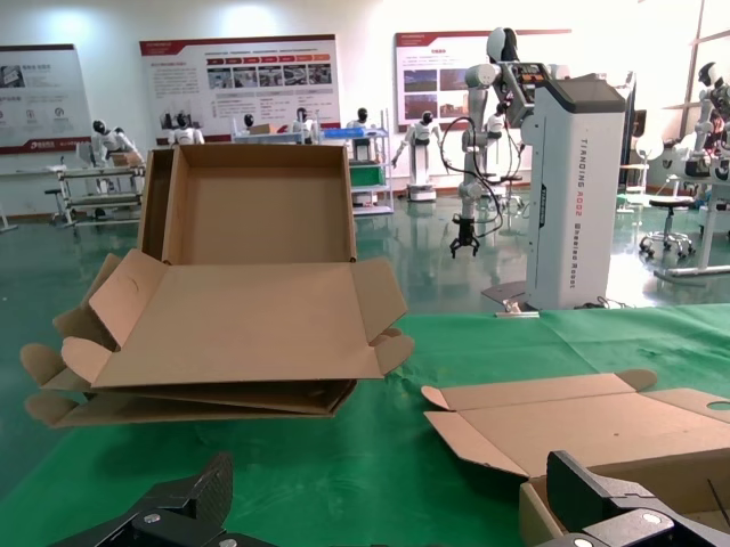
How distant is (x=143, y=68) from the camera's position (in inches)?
216.87

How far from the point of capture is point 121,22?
5.329 metres

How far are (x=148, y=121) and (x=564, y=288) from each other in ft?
17.962

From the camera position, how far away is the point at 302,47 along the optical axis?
5.641 meters

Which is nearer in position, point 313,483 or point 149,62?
point 313,483

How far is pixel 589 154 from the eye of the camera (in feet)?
6.670

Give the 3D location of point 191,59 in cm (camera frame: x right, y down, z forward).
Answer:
(-213.2, -264.1, 553.9)

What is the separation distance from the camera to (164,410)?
40.4 centimetres

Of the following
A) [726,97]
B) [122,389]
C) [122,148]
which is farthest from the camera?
[122,148]

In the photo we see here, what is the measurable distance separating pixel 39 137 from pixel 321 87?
357.8 centimetres

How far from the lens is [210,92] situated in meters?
5.668

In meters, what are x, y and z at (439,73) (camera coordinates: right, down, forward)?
(1.018, -2.591, 5.832)

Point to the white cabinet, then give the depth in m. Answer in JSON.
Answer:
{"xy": [581, 194], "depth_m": 2.099}

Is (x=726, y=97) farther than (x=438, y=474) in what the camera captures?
Yes

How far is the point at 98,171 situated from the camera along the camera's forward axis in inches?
201.32

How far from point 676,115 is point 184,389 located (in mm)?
6909

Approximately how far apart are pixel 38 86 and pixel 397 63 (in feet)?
14.524

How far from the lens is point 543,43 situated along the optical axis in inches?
223.79
